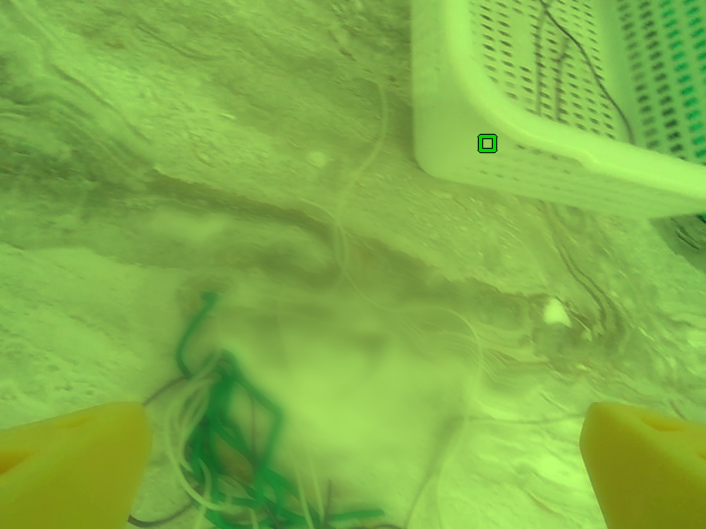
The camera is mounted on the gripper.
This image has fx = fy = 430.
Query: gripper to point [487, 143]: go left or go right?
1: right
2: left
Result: 1: right
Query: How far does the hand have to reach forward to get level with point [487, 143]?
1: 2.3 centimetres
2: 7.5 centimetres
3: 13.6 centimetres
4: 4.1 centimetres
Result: 3: 13.6 centimetres
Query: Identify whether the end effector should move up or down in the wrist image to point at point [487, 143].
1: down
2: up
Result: 2: up
